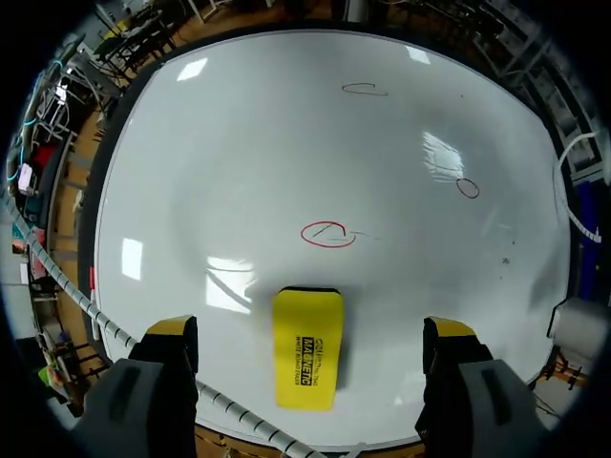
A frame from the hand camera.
Query: How far into the scene is the small circle seen at (467, 187), counting from the camera? No need to be exact.
Result: 0.16 m
Query: Estimate how far from the lens the eraser seen at (307, 348) is. No need to be exact.
Result: 0.13 m
Query: How do pixel (275, 227) and pixel (466, 331) compare, which is closer to the camera?
Result: Pixel (466, 331)
Query: Are the camera and pixel (294, 89) separated by more than 0.095 m? (yes/no)
Result: Yes
Query: Give me the range from the camera to pixel (276, 143). No need to be exact.
Result: 0.17 m
